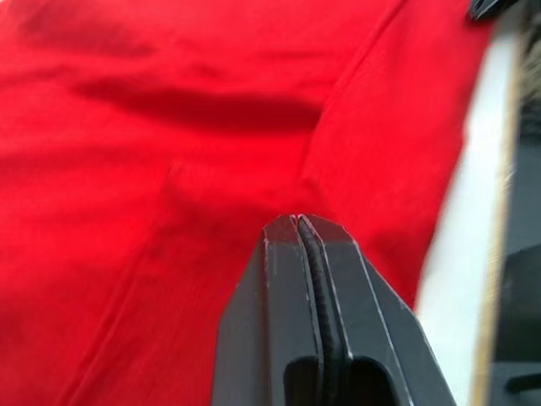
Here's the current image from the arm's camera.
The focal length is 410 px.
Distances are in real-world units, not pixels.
Input: what is distance between the point at (232, 306) and the point at (40, 172)
Roughly is fine.
Output: About 15 centimeters
Input: quick q: the point at (462, 162) under 14 centimeters from the cam? Reply YES or NO.
Output: NO
Input: Length of the straight line joining the point at (462, 162) and the point at (319, 226)? Roughly is fine.
Output: About 13 centimeters
Input: Depth of the point at (165, 65) from the viewer? Roughly is fine.
Output: About 22 centimeters
Input: In terms of depth, which comes first from the camera: the point at (217, 149) or the point at (344, 282)?
Output: The point at (344, 282)
Input: When you look at this picture and think about how far things are from the camera, which would you say is nearer, the point at (319, 226) or the point at (40, 172)?
Output: The point at (319, 226)
Input: How far into the scene is the point at (232, 306), counting from the camera? Roughly is fine.
Output: About 7 centimeters
